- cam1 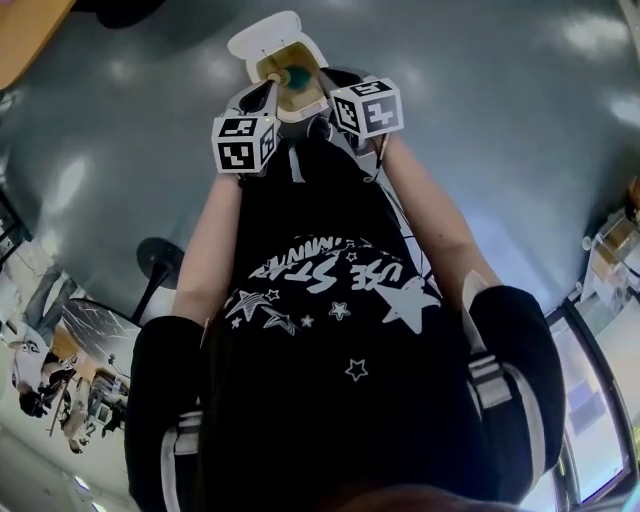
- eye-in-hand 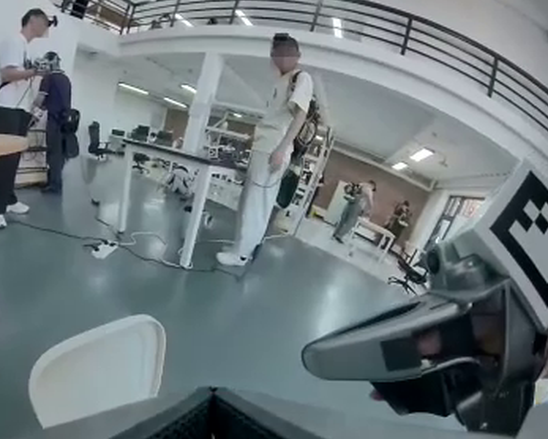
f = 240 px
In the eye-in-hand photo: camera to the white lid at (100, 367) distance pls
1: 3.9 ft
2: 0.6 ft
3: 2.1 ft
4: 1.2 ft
2
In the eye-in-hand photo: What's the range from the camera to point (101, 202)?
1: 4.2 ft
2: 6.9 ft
2
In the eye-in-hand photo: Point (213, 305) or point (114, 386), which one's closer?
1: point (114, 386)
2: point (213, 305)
1
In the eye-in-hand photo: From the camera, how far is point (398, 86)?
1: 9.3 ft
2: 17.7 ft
1
